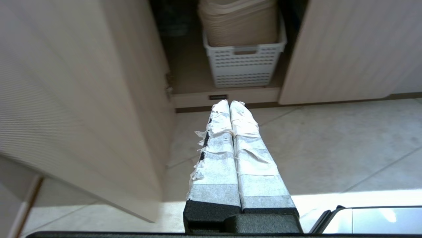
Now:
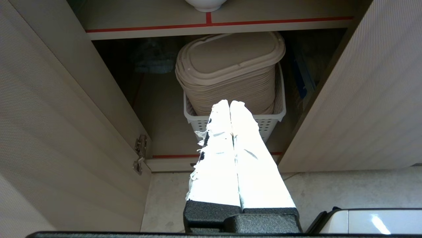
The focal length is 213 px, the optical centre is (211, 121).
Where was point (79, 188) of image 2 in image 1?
[138, 78]
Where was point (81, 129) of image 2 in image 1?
[138, 35]
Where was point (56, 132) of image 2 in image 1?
[127, 27]
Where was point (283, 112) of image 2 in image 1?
[284, 43]
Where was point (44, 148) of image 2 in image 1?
[122, 33]
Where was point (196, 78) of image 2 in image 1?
[217, 9]
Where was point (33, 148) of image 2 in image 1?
[118, 29]
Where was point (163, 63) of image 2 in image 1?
[178, 27]
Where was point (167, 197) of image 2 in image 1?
[189, 129]
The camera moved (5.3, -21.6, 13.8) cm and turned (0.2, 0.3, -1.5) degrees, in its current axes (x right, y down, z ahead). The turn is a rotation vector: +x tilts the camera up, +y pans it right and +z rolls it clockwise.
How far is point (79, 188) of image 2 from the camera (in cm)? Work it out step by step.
In image 1: (138, 78)
Lens distortion: small
With the camera's turn undone = (138, 78) rotated by (-0.2, -0.3, 1.5) degrees = (138, 77)
Parallax in y = 77 - 188 = -111 px
Pixels from centre = 77 - 121 = -44 px
Depth = (focal length × move down - pixels from centre × move ahead) / parallax = (213 × (-21.6) - (-44) × 13.8) / (-111) = (-4600.8 - (-607.2)) / (-111) = -3993.6 / (-111) = 36.0 cm
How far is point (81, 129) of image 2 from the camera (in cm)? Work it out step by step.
In image 1: (138, 35)
Lens distortion: small
With the camera's turn undone = (138, 35) rotated by (-0.2, -0.3, 1.5) degrees = (139, 34)
Parallax in y = 34 - 129 = -95 px
Pixels from centre = 34 - 121 = -87 px
Depth = (focal length × move down - pixels from centre × move ahead) / parallax = (213 × (-21.6) - (-87) × 13.8) / (-95) = (-4600.8 - (-1200.6)) / (-95) = -3400.2 / (-95) = 35.8 cm
